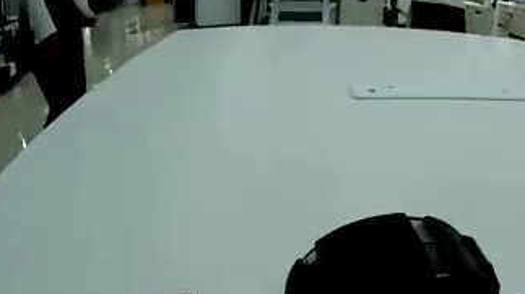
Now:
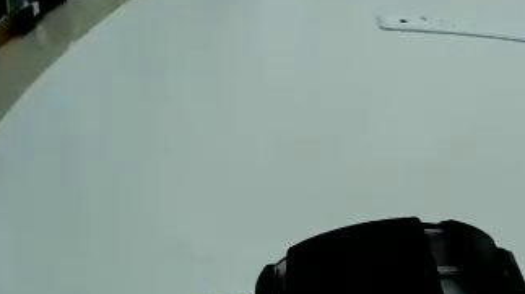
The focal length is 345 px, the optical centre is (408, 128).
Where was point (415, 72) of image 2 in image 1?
[389, 135]
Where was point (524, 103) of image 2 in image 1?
[490, 153]
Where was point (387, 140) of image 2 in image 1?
[370, 195]
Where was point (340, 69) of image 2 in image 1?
[321, 136]
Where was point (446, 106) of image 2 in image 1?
[419, 163]
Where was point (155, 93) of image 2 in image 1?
[150, 159]
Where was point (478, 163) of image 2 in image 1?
[454, 208]
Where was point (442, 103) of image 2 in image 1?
[416, 160]
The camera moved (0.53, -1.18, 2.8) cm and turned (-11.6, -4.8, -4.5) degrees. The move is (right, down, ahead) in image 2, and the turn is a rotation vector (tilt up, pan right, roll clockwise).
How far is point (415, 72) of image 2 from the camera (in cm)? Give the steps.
Same point in image 1: (389, 135)
Lens distortion: small
Without the rotation = (389, 135) rotated by (11.6, 4.8, 4.5) degrees = (420, 64)
Parallax in y = 64 - 72 = -8 px, too small to triangulate
Depth by eye ≈ 30.9 cm
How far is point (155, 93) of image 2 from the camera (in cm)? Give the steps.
Same point in image 1: (150, 159)
Lens distortion: too large to triangulate
Depth by eye ≈ 23.6 cm
